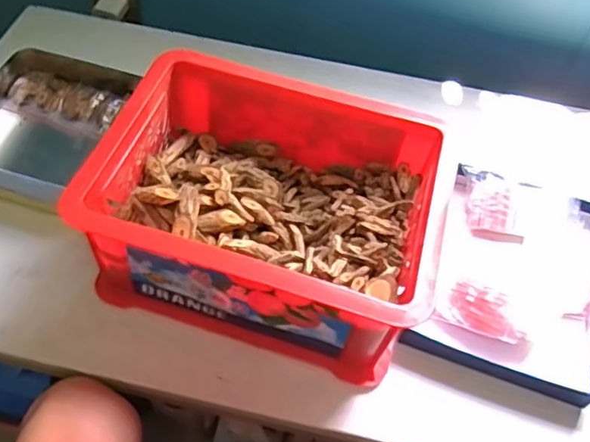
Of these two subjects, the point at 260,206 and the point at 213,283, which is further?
the point at 260,206

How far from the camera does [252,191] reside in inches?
22.14

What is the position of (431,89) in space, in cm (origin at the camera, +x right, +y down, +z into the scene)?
(17.8, -17.3, 77.9)

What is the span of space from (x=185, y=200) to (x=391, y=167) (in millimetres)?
209

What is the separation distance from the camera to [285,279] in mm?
468

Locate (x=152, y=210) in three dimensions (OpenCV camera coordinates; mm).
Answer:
(-128, -9, 522)

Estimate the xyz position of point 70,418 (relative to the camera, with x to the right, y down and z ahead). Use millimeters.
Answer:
(-181, 158, 464)

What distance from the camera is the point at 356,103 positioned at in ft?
1.84

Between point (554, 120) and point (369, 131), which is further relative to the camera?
point (554, 120)

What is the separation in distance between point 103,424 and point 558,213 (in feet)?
1.66

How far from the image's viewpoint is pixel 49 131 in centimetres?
67.6

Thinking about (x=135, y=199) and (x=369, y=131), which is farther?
(x=369, y=131)

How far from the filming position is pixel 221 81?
56.4cm

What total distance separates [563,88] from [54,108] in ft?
2.31

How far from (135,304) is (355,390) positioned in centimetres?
22.4

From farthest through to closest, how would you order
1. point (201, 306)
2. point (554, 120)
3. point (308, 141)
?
point (554, 120) → point (308, 141) → point (201, 306)

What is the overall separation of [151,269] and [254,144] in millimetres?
173

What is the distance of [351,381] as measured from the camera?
53.9 centimetres

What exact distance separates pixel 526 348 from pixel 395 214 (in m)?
0.17

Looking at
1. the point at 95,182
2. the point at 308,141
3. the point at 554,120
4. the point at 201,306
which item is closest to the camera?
the point at 95,182

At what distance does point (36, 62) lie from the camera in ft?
2.26

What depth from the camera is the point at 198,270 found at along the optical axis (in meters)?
0.49

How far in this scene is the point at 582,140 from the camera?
0.75m
